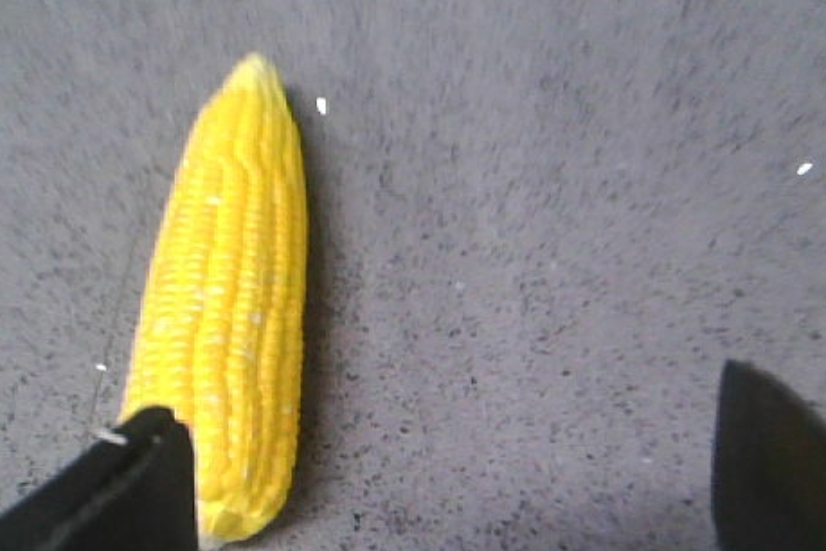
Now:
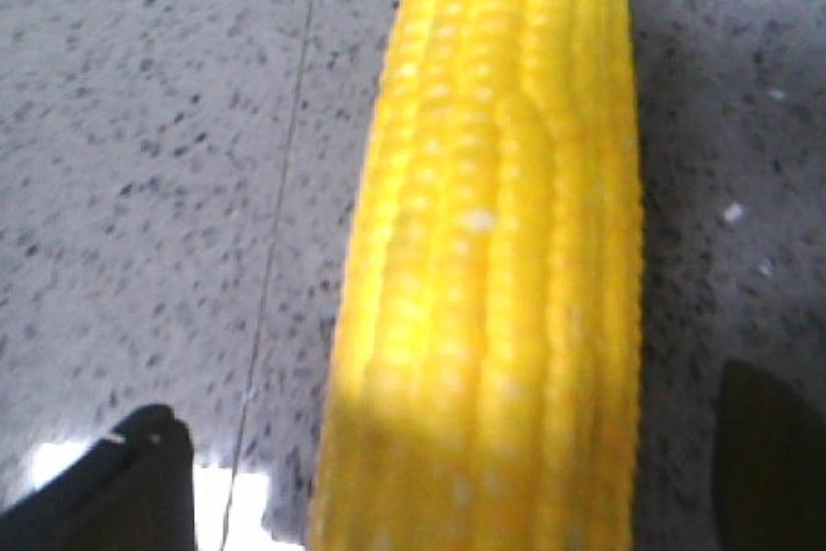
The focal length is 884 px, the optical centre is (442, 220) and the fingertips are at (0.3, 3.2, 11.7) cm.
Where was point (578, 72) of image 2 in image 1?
[263, 151]
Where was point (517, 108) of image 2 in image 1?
[231, 161]
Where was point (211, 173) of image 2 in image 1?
[89, 262]
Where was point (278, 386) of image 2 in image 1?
[122, 358]
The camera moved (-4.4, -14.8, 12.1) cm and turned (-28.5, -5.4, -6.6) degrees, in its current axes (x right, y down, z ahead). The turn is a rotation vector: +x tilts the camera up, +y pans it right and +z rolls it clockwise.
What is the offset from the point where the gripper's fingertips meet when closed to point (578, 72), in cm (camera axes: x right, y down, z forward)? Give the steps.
Same point in image 1: (263, 151)
Lens distortion: small
Without the rotation = (263, 151) rotated by (28.5, 5.4, 6.6) degrees = (364, -368)
Parallax in y = -368 - 72 = -440 px
Pixels from centre = -368 - 220 = -588 px
Depth = (focal length · move down - pixels from centre · move ahead) / parallax = (884 · (-14.8) - (-588) · 12.1) / (-440) = (-13083.2 - (-7114.8)) / (-440) = -5968.4 / (-440) = 13.6 cm
Right of the camera = (x - centre x) · depth / focal length = (578 - 442) · 13.6 / 884 = 2.1 cm
Down from the camera = (y - centre y) · depth / focal length = (72 - 220) · 13.6 / 884 = -2.3 cm
Offset = (right, down, depth) - fingertips = (2.1, -2.3, 13.6) - (0.3, 3.2, 11.7) = (1.8, -5.5, 1.9) cm
If I closed now, would that point be between the fingertips? no
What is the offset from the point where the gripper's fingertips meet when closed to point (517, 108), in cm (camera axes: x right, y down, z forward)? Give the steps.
Same point in image 1: (231, 161)
Lens distortion: small
Without the rotation = (231, 161) rotated by (28.5, 5.4, 6.6) degrees = (326, -357)
Parallax in y = -357 - 108 = -465 px
Pixels from centre = -357 - 220 = -577 px
Depth = (focal length · move down - pixels from centre · move ahead) / parallax = (884 · (-14.8) - (-577) · 12.1) / (-465) = (-13083.2 - (-6981.7)) / (-465) = -6101.5 / (-465) = 13.1 cm
Right of the camera = (x - centre x) · depth / focal length = (517 - 442) · 13.1 / 884 = 1.1 cm
Down from the camera = (y - centre y) · depth / focal length = (108 - 220) · 13.1 / 884 = -1.7 cm
Offset = (right, down, depth) - fingertips = (1.1, -1.7, 13.1) - (0.3, 3.2, 11.7) = (0.8, -4.9, 1.4) cm
If I closed now, would that point be between the fingertips? no
